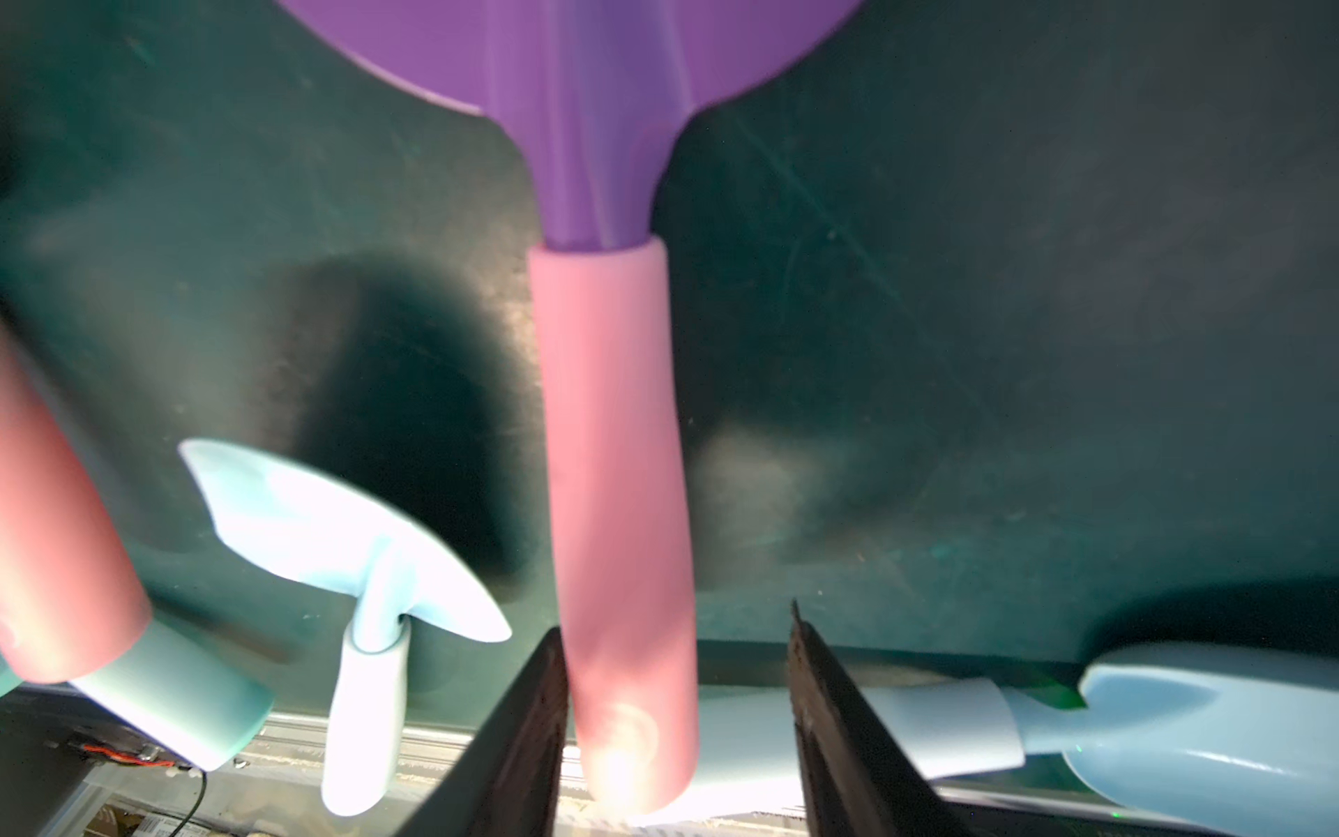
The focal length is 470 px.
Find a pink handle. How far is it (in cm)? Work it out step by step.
Pixel: (657, 649)
Endpoints: (552, 533), (688, 521)
Apparent size = sqrt((688 - 552)**2 + (533 - 521)**2) = 137 px
True size ~ 2.1 cm
Depth = focal length * true size / apparent size = 470 * 2.1 / 137 = 7.2 cm
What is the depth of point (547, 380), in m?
0.064
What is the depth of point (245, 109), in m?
0.063
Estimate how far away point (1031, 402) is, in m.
0.073
